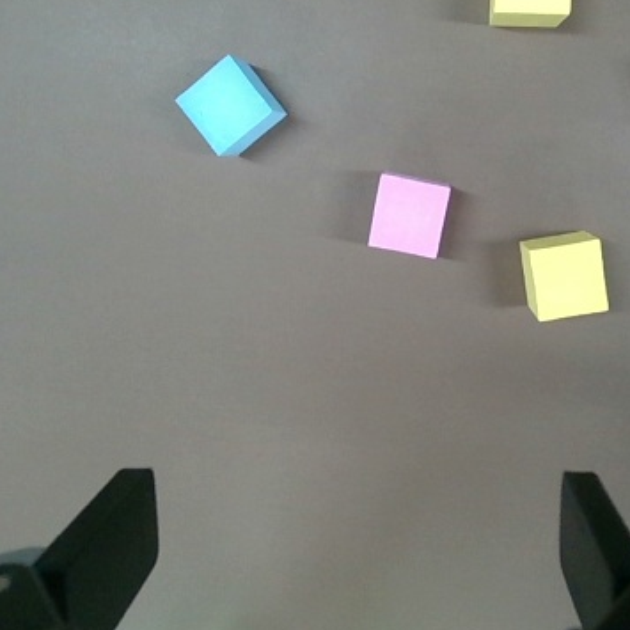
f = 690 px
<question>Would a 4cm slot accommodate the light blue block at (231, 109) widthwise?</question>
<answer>no</answer>
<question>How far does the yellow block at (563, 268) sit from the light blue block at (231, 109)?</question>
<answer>30.9cm</answer>
